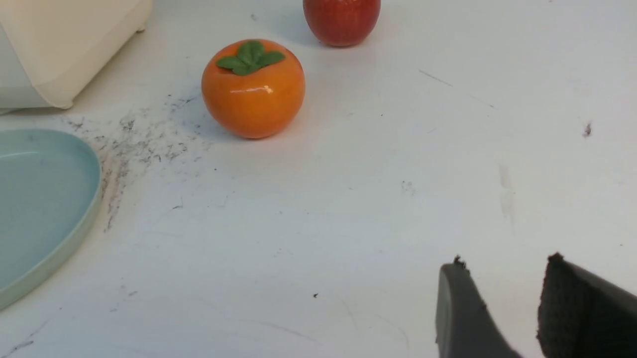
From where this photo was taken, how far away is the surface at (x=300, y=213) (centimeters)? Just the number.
30.7
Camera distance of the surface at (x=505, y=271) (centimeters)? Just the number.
26.1
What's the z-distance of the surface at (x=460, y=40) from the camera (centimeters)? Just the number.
47.1
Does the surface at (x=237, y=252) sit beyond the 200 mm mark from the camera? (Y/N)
Y.
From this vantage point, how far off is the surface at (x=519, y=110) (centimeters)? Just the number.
37.3
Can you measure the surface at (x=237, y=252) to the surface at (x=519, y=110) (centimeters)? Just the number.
25.4
